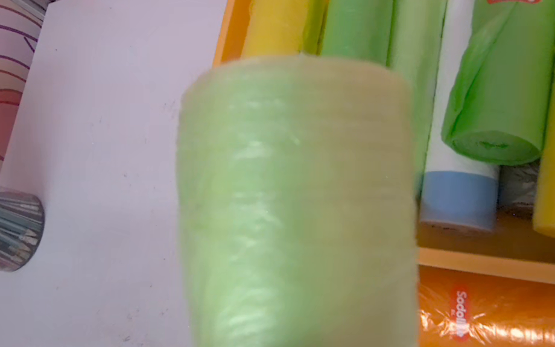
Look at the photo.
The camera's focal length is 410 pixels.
Query: Estimate depth: the surface at column 202, row 103. No need to be exact.
Result: Roughly 0.08 meters from the viewpoint.
Query: What's the camera's distance to the surface at column 99, row 315? No need to be exact.
Result: Estimated at 0.40 meters.
Query: Judging from the image, how far is the surface at column 37, row 90 from the surface at column 281, row 17? No need to be exact.
Result: Around 0.43 meters.
Query: What's the spatial distance between the surface at column 119, row 69 and the surface at column 99, row 315? No need to be exact.
Result: I get 0.26 meters.
Query: How far does the surface at column 119, row 69 lie from the point of view of this shot? No need to be exact.
Result: Its depth is about 0.49 meters.
Query: What's the distance between the surface at column 553, row 343 and the surface at column 446, row 2? No need to be exact.
Result: ~0.20 meters
